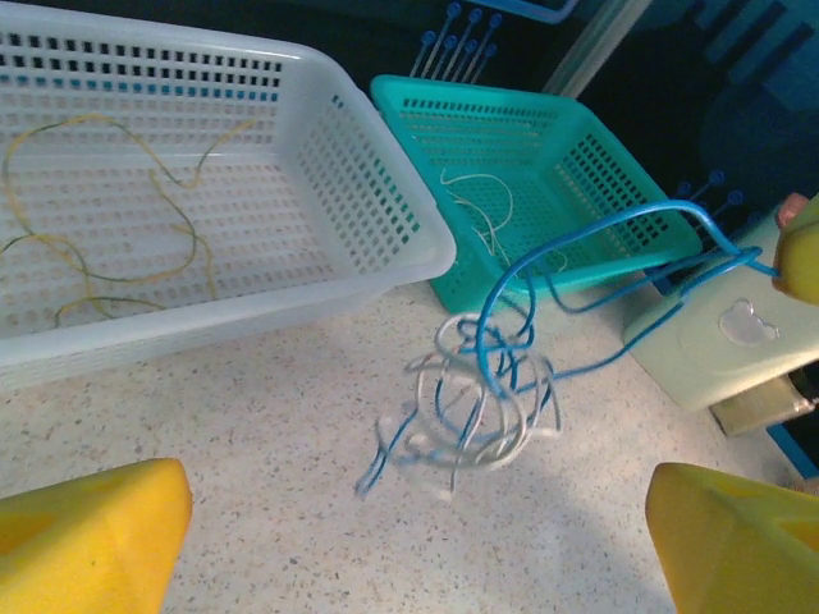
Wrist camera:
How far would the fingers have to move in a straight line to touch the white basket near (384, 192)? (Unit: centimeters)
34.8
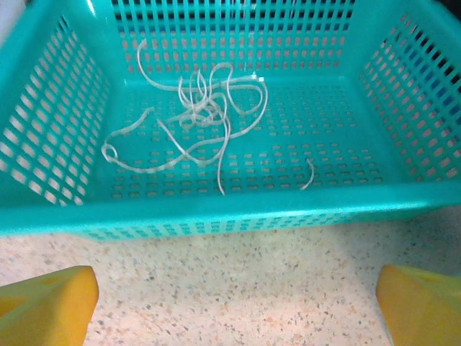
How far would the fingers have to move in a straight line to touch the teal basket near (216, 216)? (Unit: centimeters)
4.0
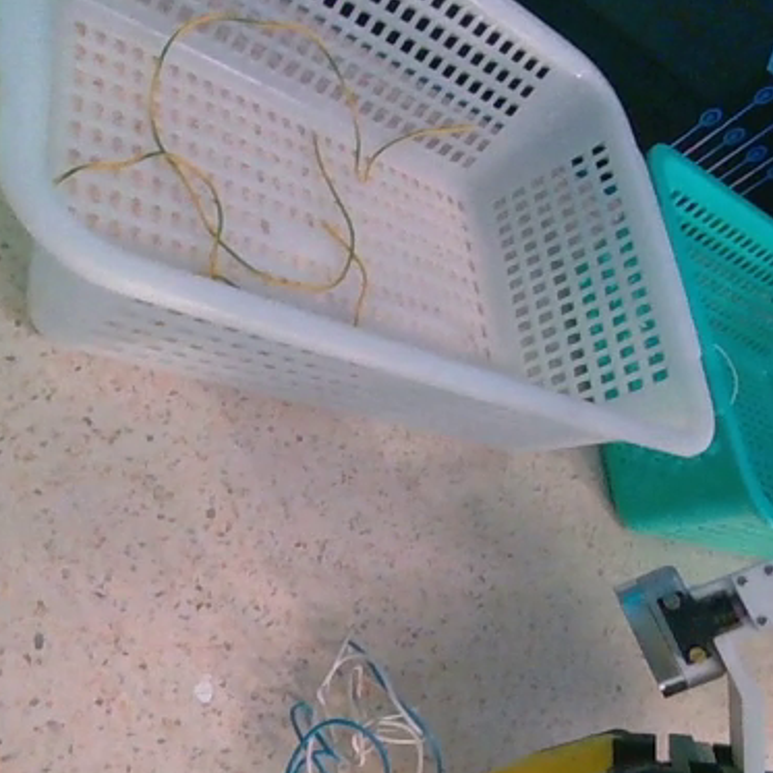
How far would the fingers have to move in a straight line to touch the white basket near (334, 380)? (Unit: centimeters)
24.4
